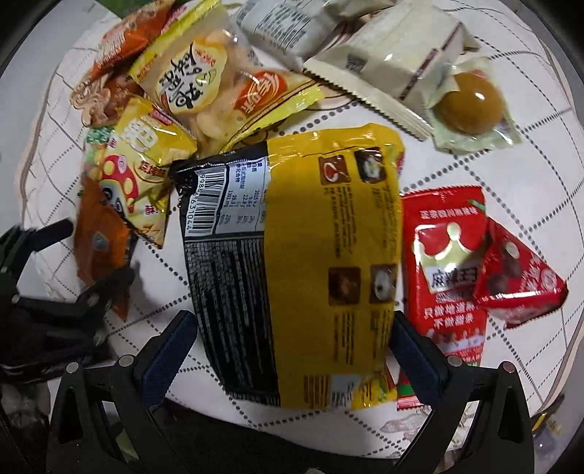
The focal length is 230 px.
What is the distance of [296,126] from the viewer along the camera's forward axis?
5.48 inches

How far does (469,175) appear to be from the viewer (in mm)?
114

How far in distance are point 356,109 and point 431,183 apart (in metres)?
0.071

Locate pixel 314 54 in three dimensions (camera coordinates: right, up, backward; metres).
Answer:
(0.018, 0.144, -0.123)

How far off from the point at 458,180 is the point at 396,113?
6.2cm

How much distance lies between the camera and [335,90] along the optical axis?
0.130 meters

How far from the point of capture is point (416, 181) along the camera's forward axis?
0.124 m

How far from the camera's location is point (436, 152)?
0.120 metres

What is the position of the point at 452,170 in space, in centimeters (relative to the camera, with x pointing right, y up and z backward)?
(11.0, 5.1, -11.8)

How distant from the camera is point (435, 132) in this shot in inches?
4.60

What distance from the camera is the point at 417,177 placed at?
0.124 meters

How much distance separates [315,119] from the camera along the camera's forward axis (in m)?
0.136
